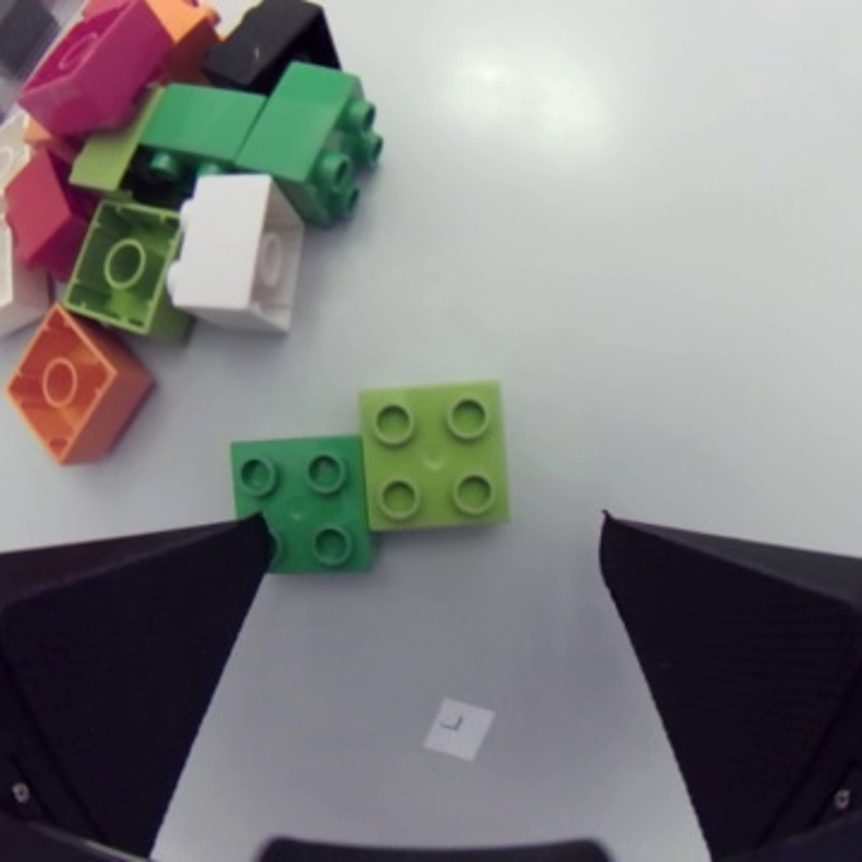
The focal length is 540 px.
**Question:** Tap the orange square brick seen at (x=80, y=384) on its side nearest the lime green square brick seen at (x=432, y=427). Does it scoot left or right as the camera sees it?
**Answer:** Left.

**Question:** Suppose the robot spins its wrist half a turn around the camera's viewing axis. Would the orange square brick seen at (x=80, y=384) then appear right or left of the lime green square brick seen at (x=432, y=427)?
**Answer:** Right.

